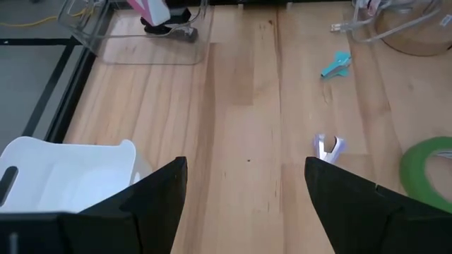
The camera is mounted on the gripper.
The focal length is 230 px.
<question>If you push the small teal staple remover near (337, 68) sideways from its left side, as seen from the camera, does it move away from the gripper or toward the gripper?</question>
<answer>Away from the gripper.</answer>
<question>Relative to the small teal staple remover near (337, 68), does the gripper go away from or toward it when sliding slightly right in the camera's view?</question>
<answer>Toward.</answer>
